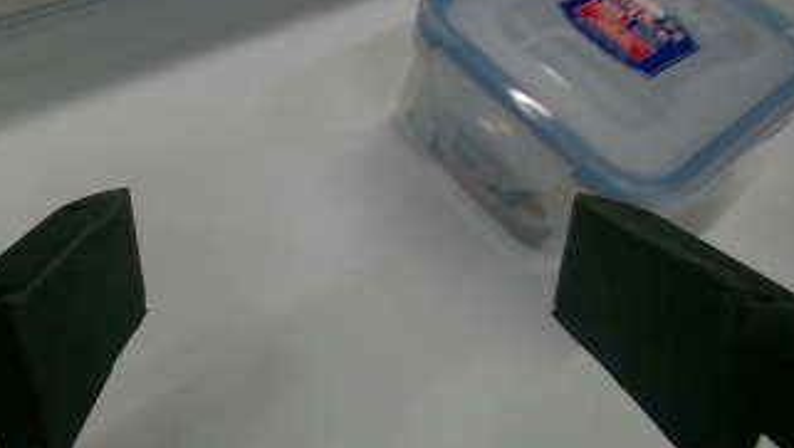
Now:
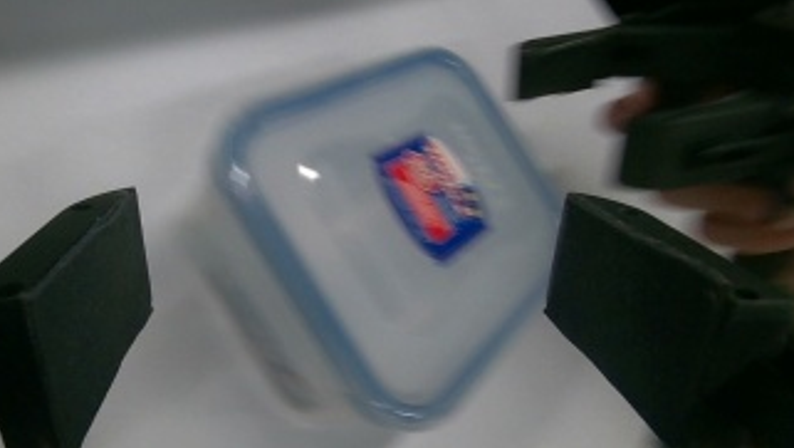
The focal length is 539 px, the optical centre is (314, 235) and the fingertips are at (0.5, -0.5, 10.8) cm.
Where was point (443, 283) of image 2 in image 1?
[658, 92]
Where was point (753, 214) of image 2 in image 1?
out of view
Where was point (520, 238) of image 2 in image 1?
[743, 56]
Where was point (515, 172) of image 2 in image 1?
[722, 5]
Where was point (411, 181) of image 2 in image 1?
[603, 19]
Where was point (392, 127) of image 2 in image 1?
out of view
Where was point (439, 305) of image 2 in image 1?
[658, 109]
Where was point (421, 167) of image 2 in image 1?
[611, 7]
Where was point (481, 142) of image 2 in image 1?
out of view
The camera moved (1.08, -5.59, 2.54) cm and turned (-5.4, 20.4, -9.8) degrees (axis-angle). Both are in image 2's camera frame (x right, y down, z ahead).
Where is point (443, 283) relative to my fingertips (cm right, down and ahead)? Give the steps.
Same point in image 1: (658, 92)
Lens distortion: small
Corrected for the turn = (658, 92) rotated by (5.4, -20.4, 9.8) degrees = (455, 100)
Disparity in y = 100 - 283 = -183 px
Pixels from centre = 100 - 235 = -135 px
Depth = (focal length * move down - pixels from centre * move ahead) / disparity = (539 * (-5.59) - (-135) * 2.54) / (-183) = (-3013.01 - (-342.9)) / (-183) = -2670.11 / (-183) = 14.6 cm
Right of the camera = (x - centre x) * depth / focal length = (443 - 314) * 14.6 / 539 = 3.5 cm
Down from the camera = (y - centre y) * depth / focal length = (283 - 235) * 14.6 / 539 = 1.3 cm
From the fingertips = (right, down, depth) - fingertips = (3.5, 1.3, 14.6) - (0.5, -0.5, 10.8) = (3.0, 1.8, 3.8) cm
Between the fingers? no
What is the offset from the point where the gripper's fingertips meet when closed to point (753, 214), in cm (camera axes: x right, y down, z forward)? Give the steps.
Same point in image 1: out of view, so can't triangulate
Estimated depth ~ 20.1 cm
Right of the camera ~ 16.6 cm
Down from the camera ~ -0.8 cm
From the fingertips = (right, down, depth) - fingertips = (16.6, -0.8, 20.1) - (0.5, -0.5, 10.8) = (16.1, -0.3, 9.3) cm
Between the fingers? no
